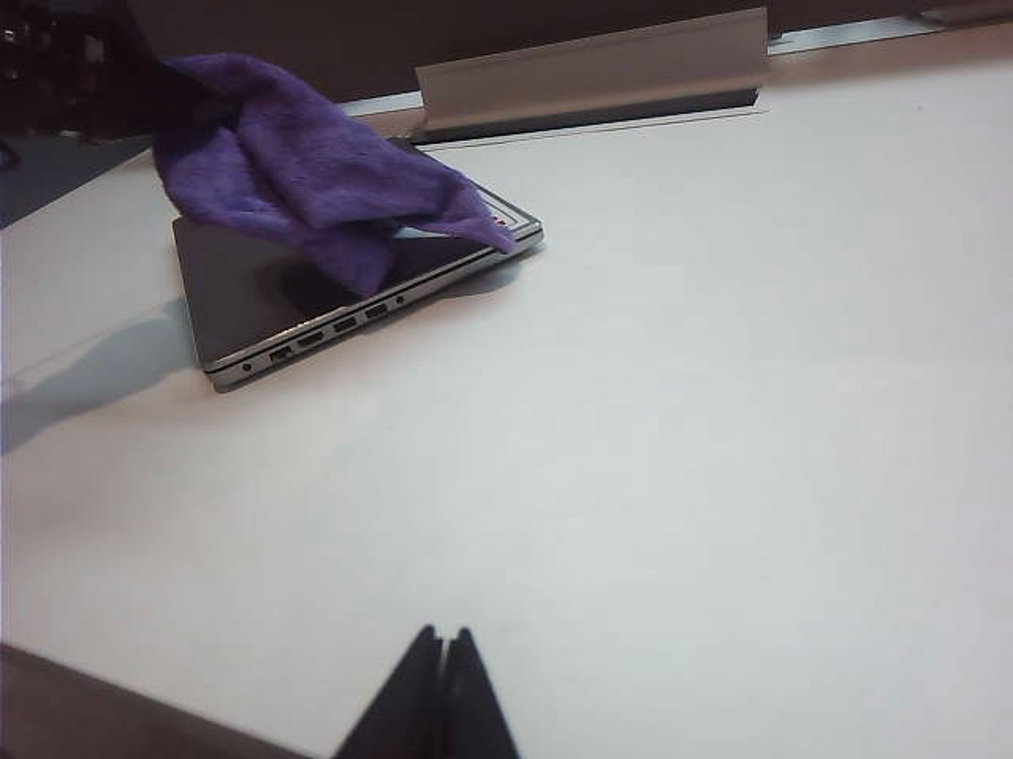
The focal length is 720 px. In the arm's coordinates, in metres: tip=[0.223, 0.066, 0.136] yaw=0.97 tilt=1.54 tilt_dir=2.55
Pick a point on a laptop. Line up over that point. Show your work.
Laptop: at (255, 309)
Spot straight below the gripper: below the picture
Offset right in the picture ~ -0.193 m
Offset up in the picture ~ 0.349 m
Picture right, in the arm's axes = (cos(yaw), sin(yaw)) = (cos(0.97), sin(0.97)) = (0.565, 0.825)
Picture up, in the arm's axes = (-sin(yaw), cos(yaw)) = (-0.825, 0.565)
Move = offset right * picture right + offset up * picture up = -0.193 * (0.565, 0.825) + 0.349 * (-0.825, 0.565) = (-0.397, 0.038) m
Target = tip + move = (0.223, 0.066) + (-0.397, 0.038) = (-0.174, 0.104) m
Length of the move = sqrt((-0.397)**2 + 0.038**2) = 0.399 m
Lined up already (within 0.02 m)? 0.399 >= 0.02, so no
